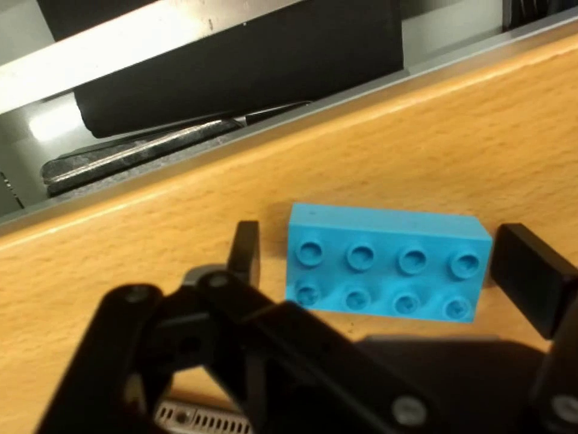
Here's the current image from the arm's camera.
1. Which is nearer in depth, the wooden worktop seen at column 561, row 144 or the surface at column 138, row 263? Use a full sentence.
In the comparison between the wooden worktop seen at column 561, row 144 and the surface at column 138, row 263, the closer to the camera is the wooden worktop seen at column 561, row 144.
2. Which is nearer in depth, the surface at column 94, row 351 or the surface at column 401, row 275? Use a full sentence.
In the comparison between the surface at column 94, row 351 and the surface at column 401, row 275, the closer to the camera is the surface at column 94, row 351.
3. Which is nearer in depth, the surface at column 181, row 319 or the blue lego brick seen at column 386, row 273? Use a full sentence.
In the comparison between the surface at column 181, row 319 and the blue lego brick seen at column 386, row 273, the closer to the camera is the surface at column 181, row 319.
4. Which is nearer in depth, the surface at column 497, row 110 or the surface at column 170, row 273? Use a full sentence.
In the comparison between the surface at column 497, row 110 and the surface at column 170, row 273, the closer to the camera is the surface at column 497, row 110.
5. Does the gap between the lens and the surface at column 533, row 265 exceed 7 cm?
Yes
